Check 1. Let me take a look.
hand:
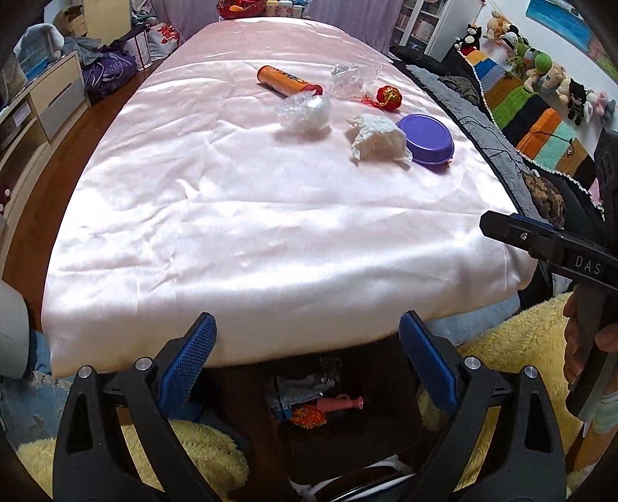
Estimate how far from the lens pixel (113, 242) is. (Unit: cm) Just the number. 13
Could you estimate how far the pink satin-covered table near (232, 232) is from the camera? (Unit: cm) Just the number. 15
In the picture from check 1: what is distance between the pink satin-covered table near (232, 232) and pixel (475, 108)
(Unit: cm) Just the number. 160
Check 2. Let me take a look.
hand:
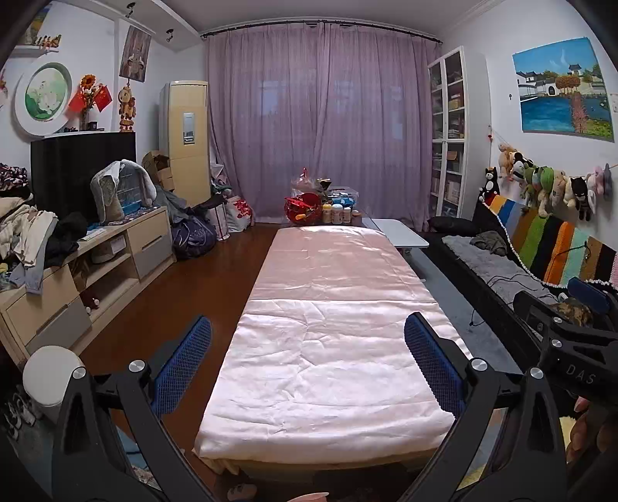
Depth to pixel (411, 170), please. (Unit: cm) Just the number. 238
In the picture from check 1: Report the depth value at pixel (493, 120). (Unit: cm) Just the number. 101
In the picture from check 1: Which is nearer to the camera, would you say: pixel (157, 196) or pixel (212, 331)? pixel (212, 331)
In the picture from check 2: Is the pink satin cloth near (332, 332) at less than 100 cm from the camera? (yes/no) Yes.
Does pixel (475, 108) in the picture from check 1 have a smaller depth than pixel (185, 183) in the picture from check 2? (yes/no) Yes.
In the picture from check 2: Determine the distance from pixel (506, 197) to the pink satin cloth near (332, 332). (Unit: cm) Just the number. 193
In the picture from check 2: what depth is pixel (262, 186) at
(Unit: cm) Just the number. 257
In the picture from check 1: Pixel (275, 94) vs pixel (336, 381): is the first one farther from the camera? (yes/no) No.
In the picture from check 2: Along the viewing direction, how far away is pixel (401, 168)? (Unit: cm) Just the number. 239
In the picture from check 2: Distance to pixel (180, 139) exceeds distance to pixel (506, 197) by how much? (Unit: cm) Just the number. 42
